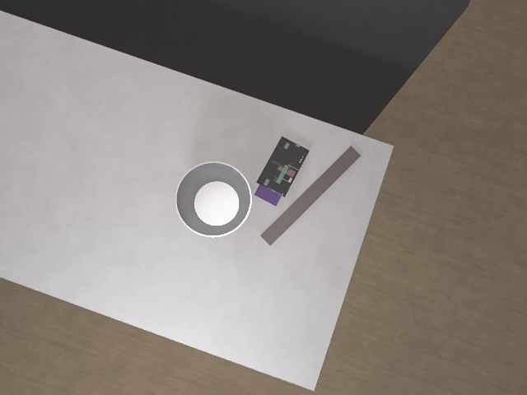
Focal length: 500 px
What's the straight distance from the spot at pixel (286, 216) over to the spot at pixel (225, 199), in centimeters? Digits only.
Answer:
14.5
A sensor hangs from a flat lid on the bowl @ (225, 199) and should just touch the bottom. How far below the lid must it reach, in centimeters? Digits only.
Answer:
8.1
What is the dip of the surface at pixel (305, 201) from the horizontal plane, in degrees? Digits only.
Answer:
0
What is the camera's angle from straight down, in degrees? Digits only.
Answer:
7
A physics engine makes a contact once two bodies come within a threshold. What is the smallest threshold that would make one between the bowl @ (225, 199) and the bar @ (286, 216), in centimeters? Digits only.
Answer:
6.2
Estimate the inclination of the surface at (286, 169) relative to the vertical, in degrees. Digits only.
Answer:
81
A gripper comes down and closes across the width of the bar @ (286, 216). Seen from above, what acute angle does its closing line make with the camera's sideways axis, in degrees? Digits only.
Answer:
41
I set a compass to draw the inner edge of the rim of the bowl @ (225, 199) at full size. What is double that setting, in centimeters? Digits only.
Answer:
15.7
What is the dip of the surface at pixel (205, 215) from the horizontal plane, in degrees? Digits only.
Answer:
1
